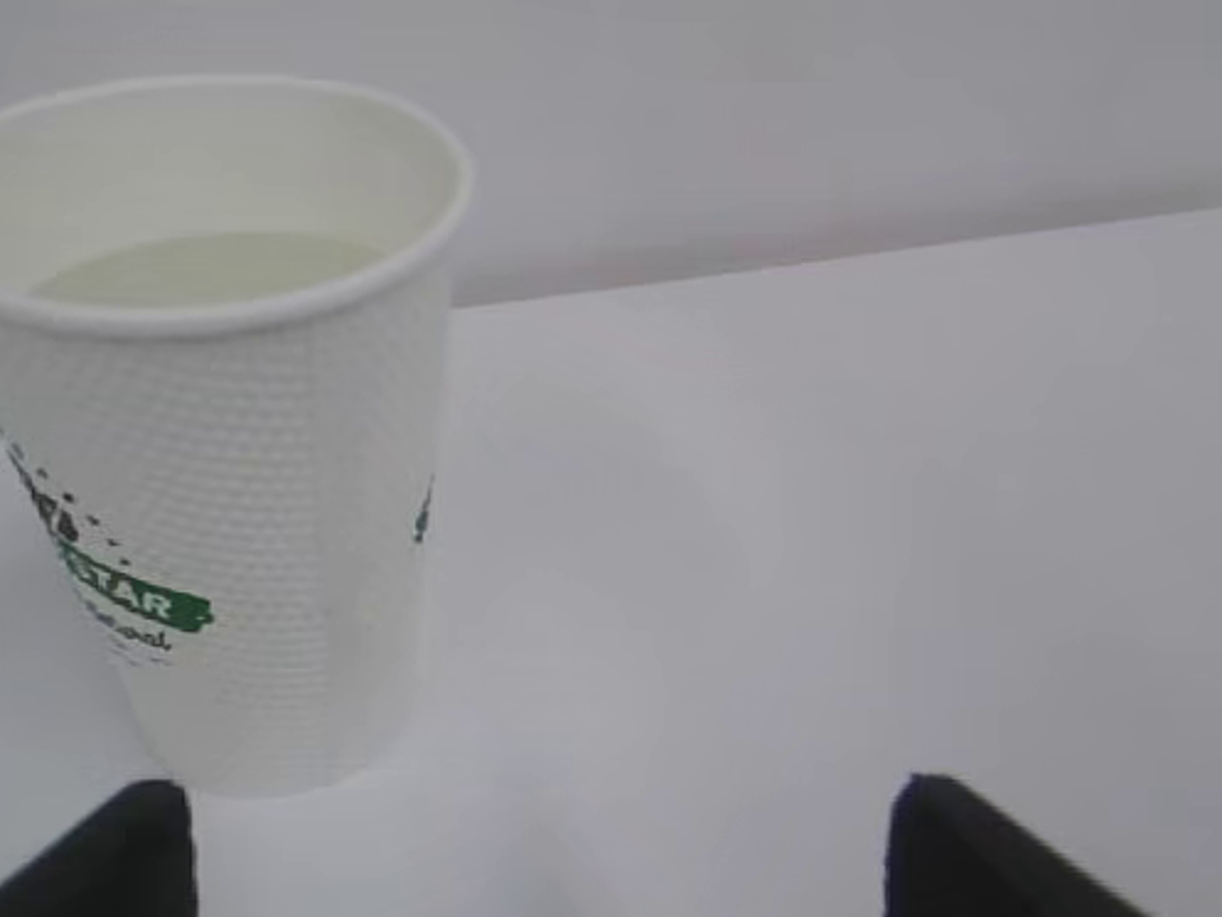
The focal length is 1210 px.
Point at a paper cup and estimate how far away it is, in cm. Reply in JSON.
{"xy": [210, 416], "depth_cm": 16.9}
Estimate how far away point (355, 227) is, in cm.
22.0
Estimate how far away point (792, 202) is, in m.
0.43
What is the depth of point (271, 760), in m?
0.23
